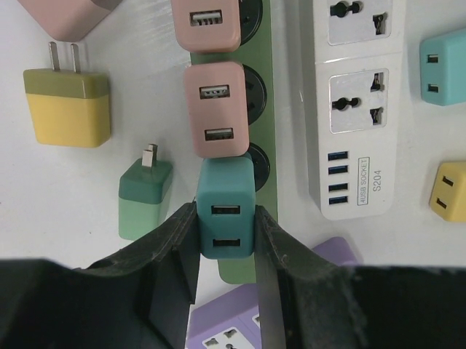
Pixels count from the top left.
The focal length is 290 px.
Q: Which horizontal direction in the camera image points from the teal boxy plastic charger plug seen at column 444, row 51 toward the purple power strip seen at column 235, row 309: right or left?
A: left
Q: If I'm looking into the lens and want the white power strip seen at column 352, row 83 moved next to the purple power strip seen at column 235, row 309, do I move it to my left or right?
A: right
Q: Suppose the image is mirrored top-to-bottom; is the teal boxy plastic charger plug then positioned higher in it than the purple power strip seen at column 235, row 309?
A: no
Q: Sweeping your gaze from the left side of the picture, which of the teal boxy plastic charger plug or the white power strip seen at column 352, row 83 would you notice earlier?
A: the white power strip
